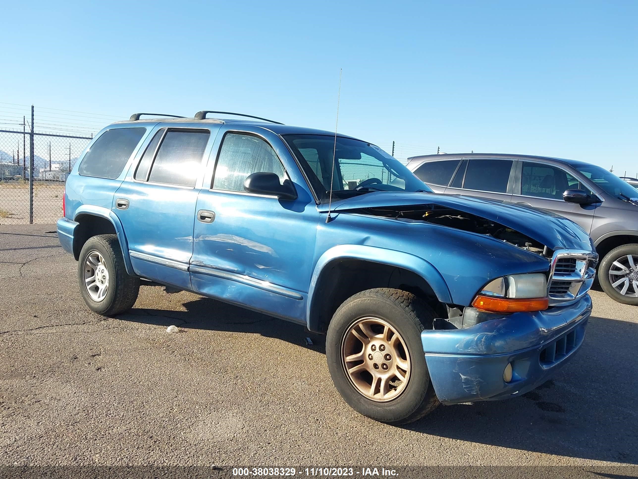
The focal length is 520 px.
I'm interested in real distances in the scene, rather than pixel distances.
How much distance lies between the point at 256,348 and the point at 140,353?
920 millimetres

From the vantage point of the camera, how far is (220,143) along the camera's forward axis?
4.25m

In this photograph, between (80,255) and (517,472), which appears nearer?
(517,472)

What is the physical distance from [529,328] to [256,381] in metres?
1.90

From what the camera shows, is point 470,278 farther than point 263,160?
No

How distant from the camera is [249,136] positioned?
163 inches

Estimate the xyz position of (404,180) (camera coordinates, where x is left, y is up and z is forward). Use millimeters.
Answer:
(-723, 497, 4430)

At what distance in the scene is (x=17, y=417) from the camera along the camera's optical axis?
304 centimetres

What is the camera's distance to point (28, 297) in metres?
5.60

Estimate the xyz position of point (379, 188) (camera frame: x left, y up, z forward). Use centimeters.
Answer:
(-47, 40, 412)

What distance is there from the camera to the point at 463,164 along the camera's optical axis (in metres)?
8.12

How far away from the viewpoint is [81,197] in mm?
5195

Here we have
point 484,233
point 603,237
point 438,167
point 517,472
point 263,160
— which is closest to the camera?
point 517,472

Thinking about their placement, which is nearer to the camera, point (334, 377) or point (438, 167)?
point (334, 377)

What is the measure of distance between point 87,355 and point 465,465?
2.88 m

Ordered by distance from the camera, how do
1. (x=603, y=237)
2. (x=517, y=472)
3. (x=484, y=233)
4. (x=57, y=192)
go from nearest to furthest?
(x=517, y=472), (x=484, y=233), (x=603, y=237), (x=57, y=192)

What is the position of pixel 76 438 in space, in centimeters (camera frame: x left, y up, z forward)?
(131, -107, 282)

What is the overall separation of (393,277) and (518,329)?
0.95 metres

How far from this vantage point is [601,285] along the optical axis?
6.96m

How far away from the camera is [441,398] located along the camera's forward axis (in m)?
2.88

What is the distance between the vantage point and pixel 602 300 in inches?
270

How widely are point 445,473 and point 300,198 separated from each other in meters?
1.93

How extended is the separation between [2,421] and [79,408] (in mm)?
400
